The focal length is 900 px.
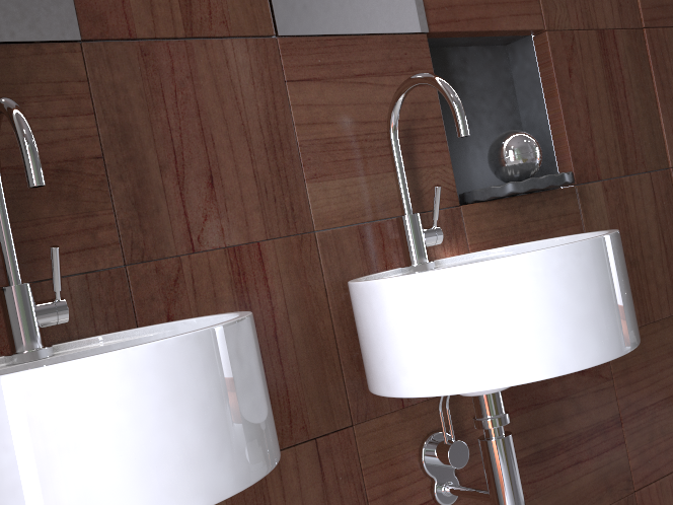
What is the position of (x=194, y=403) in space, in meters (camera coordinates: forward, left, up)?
(0.87, 0.14, -0.14)

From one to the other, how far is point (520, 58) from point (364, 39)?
1.54ft

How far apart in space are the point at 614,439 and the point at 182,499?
1.17 metres

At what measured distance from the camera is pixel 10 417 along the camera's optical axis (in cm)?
81

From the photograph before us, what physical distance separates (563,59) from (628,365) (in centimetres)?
64

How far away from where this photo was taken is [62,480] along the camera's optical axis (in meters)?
0.81

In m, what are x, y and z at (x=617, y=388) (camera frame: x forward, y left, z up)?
(1.80, -0.57, -0.28)

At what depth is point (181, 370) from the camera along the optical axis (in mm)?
867

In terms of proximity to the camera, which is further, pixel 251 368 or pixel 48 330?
pixel 48 330

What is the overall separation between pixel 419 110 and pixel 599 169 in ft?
1.56

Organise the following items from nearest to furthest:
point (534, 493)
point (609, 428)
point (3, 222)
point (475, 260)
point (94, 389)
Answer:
point (94, 389)
point (3, 222)
point (475, 260)
point (534, 493)
point (609, 428)

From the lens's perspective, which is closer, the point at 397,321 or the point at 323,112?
the point at 397,321

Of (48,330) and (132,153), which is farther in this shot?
(132,153)

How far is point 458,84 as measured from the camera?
1.80 metres

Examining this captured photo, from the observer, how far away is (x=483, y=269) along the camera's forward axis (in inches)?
45.4

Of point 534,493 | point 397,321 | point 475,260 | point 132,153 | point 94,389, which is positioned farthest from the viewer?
point 534,493

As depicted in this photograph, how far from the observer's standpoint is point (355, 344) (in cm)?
147

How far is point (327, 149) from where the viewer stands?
4.84 feet

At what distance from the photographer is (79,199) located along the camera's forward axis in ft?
4.10

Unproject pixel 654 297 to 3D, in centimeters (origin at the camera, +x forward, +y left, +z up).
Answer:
(189, -68, -10)

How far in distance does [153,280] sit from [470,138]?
2.58 ft

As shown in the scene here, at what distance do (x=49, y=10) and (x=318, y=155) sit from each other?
46 cm

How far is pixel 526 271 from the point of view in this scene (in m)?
1.15
